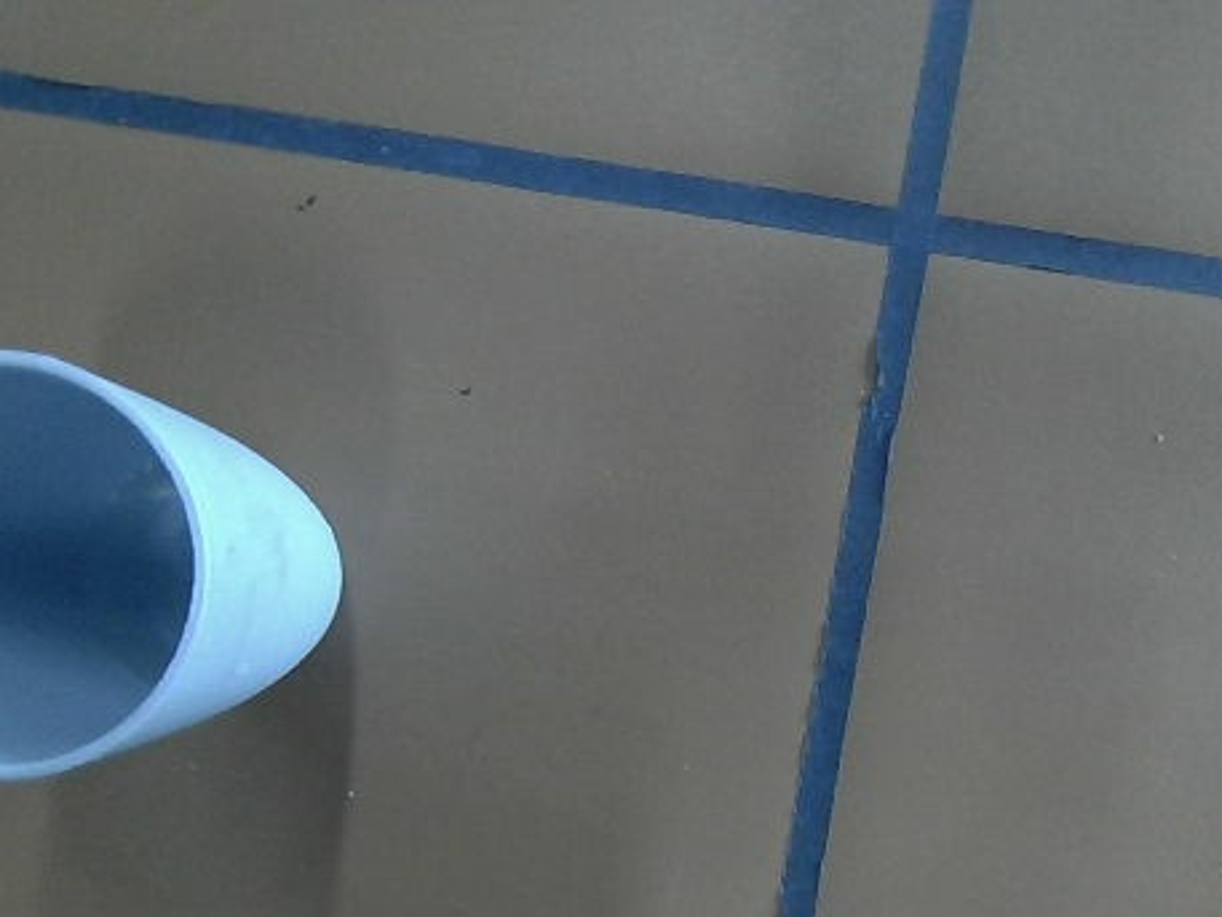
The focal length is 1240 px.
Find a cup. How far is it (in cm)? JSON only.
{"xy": [110, 573], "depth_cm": 31.9}
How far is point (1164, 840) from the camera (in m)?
0.327
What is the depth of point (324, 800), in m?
0.333
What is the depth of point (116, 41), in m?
0.328
